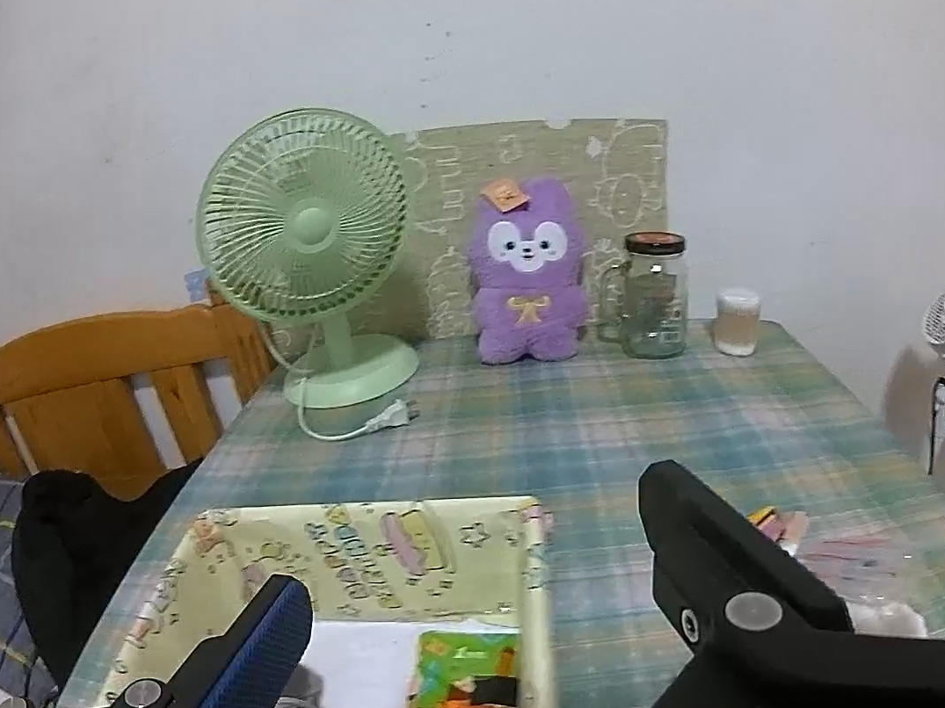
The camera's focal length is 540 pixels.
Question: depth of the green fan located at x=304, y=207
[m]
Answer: 0.436 m

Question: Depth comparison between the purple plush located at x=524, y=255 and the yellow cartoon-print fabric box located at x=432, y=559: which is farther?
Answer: The purple plush

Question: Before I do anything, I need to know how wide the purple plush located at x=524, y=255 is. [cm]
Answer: 12.5 cm

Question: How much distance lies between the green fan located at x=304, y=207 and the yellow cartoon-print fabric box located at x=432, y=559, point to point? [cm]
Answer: 34.8 cm

